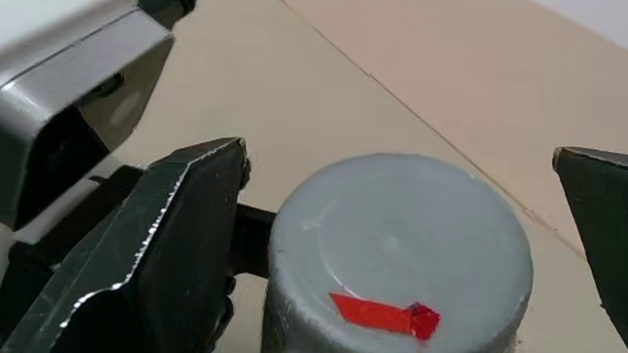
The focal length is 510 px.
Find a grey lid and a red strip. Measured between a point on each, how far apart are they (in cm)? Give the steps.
Grey lid: pixel (399, 229), depth ≈ 8.9 cm
Red strip: pixel (416, 320), depth ≈ 7.5 cm
Offset in the image plane ≈ 1.0 cm
Depth offset = 8.9 - 7.5 = 1.4 cm
Total distance = √(offset in the image plane² + depth offset²) = √(1.0² + 1.4²) = 1.7 cm
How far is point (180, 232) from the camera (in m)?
0.070
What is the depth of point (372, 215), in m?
0.087
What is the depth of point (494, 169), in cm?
40.6
